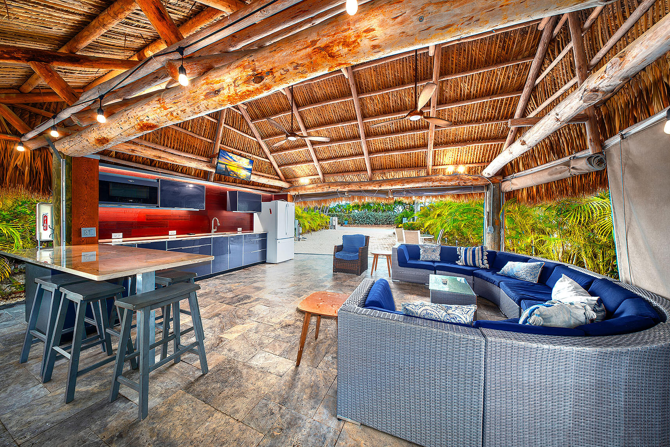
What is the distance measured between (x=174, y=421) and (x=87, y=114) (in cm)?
383

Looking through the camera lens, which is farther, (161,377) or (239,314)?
(239,314)

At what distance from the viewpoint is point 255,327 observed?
3086mm

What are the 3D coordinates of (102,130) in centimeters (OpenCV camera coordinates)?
(-291, -116, 299)

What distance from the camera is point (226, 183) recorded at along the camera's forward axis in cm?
720

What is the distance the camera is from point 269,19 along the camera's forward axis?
7.26ft

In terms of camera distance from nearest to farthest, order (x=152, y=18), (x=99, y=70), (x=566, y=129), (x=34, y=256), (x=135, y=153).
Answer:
1. (x=152, y=18)
2. (x=34, y=256)
3. (x=99, y=70)
4. (x=566, y=129)
5. (x=135, y=153)

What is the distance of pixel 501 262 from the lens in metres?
4.55

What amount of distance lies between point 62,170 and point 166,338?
350 centimetres

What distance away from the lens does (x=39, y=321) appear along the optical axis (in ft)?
8.89

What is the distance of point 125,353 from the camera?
2.09 meters

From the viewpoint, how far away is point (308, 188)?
8.60 metres

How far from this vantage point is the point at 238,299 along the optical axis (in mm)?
4157

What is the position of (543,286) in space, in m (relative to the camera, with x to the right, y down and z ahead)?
(3.16, 0.95, 3.46)

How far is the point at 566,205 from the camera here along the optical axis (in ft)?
14.8

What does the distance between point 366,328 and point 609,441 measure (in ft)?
4.33

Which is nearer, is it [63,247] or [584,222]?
[63,247]

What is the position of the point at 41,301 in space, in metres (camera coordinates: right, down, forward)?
(-3.07, 0.82, 2.52)

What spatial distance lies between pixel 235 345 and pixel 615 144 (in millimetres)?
4903

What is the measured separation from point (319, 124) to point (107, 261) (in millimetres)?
5755

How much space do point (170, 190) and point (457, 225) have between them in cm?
884

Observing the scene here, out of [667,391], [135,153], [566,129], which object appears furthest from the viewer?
[135,153]

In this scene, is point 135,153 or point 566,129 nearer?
point 566,129
